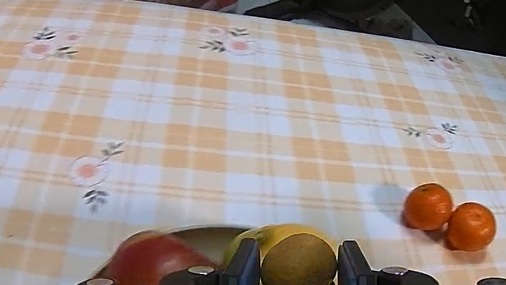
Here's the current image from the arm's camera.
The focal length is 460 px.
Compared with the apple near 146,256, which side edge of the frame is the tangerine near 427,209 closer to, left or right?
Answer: right
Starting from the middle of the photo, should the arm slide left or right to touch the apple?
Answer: left
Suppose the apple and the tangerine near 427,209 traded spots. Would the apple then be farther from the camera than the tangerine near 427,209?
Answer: yes
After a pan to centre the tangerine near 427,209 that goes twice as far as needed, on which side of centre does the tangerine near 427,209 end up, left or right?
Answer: left
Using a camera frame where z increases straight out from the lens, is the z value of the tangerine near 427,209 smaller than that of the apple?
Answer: no
